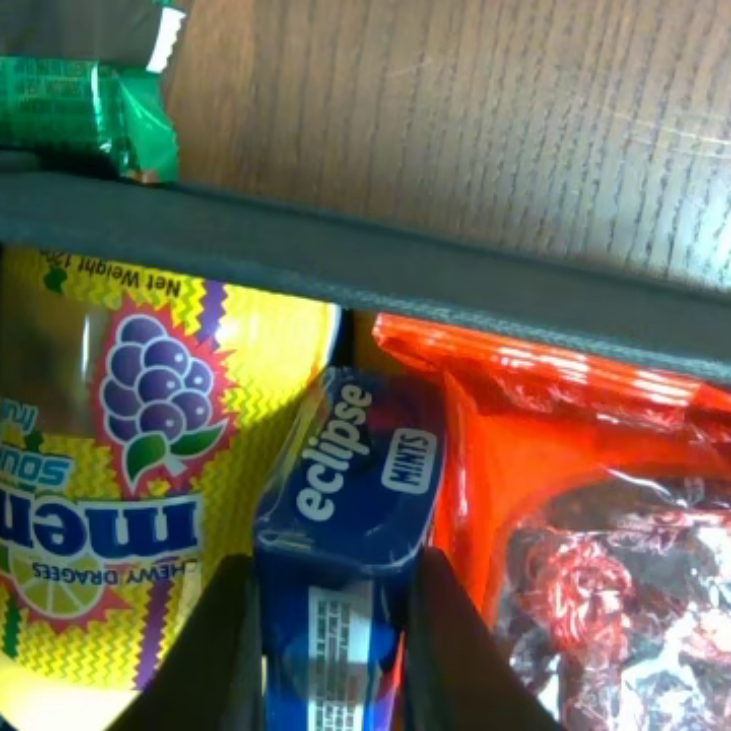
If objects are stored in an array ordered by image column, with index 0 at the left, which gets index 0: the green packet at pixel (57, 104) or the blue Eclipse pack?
the green packet
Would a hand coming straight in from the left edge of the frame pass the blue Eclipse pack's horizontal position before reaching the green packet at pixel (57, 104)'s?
no
